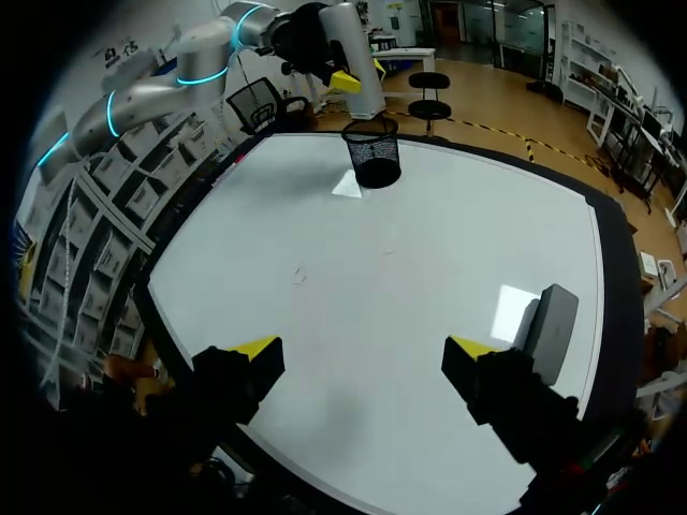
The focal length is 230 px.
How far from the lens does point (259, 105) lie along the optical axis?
1.529 metres

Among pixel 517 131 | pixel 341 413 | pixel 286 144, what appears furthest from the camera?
pixel 517 131

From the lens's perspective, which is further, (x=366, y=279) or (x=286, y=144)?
(x=286, y=144)

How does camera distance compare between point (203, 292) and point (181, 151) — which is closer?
point (203, 292)

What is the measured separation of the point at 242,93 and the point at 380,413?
2199 mm

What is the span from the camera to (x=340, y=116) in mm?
2327

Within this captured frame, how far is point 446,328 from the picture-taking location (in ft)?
0.763

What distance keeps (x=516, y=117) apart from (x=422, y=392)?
2941mm

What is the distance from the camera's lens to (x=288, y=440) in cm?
19.3

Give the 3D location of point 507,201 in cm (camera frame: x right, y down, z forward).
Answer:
(24.0, -9.1, 30.1)

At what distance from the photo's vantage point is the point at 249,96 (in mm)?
1417

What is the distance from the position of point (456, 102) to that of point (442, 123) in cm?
72.5

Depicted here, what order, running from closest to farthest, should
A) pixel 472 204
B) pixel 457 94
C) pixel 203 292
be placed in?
1. pixel 472 204
2. pixel 203 292
3. pixel 457 94

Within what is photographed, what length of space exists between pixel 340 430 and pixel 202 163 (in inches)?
82.33

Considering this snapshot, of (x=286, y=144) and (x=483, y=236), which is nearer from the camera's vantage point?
(x=483, y=236)

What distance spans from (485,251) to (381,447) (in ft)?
0.892

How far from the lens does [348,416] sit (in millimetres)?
203

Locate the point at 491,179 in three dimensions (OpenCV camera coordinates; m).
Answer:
(0.232, -0.137, 0.331)

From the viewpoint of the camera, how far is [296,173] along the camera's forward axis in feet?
1.460

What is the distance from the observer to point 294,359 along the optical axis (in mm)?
249

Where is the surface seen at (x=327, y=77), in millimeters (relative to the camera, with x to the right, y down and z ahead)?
(-41, -240, 229)

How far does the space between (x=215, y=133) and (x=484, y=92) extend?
338.5cm

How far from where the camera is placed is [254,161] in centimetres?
53.3
